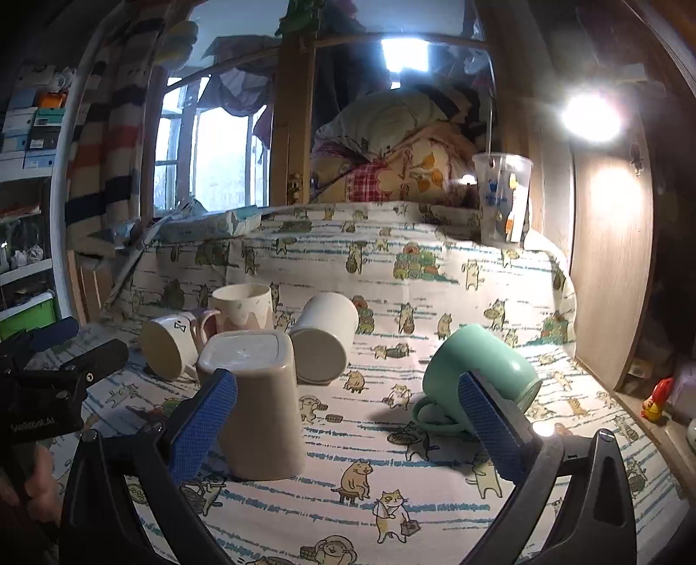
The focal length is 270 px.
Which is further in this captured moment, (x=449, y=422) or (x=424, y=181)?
(x=424, y=181)

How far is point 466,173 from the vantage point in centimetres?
59.4

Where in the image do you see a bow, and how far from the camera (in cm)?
(180, 326), 27.5 cm

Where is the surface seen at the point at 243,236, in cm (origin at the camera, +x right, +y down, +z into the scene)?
(-20.3, -11.1, 48.4)

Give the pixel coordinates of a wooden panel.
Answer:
(609, 270)

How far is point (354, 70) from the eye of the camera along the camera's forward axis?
849 mm

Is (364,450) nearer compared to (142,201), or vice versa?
(364,450)

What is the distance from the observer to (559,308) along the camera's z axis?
382 mm

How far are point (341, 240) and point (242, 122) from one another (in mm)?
1877

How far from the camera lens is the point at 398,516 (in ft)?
0.437

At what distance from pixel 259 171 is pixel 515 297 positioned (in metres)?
1.887

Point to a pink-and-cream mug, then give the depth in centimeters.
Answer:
(242, 307), 30.3 centimeters

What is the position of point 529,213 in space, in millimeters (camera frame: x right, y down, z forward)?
(346, -155, 410)

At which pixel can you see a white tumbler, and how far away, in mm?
(324, 337), 277 mm

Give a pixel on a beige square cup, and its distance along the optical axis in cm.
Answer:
(257, 400), 14.4 cm

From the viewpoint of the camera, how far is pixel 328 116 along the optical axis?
75.9 cm

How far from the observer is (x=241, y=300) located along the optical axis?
0.988ft

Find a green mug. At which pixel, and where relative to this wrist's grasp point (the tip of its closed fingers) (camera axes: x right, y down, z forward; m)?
(476, 351), offset (0.109, 0.014, 0.079)

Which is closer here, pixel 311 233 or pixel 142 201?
pixel 311 233

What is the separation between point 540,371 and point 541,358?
5.3cm

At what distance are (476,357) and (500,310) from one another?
0.241 m

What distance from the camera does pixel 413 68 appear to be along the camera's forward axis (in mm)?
773

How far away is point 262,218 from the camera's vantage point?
1.893 feet
